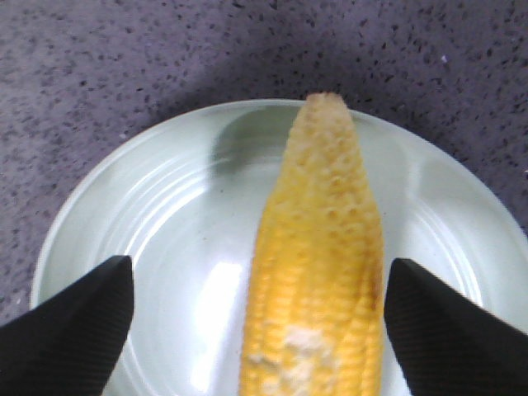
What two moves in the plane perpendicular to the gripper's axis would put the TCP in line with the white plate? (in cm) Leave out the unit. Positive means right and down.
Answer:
(-3.4, -0.7)
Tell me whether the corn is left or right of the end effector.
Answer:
right
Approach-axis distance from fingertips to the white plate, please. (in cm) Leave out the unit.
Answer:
4.8
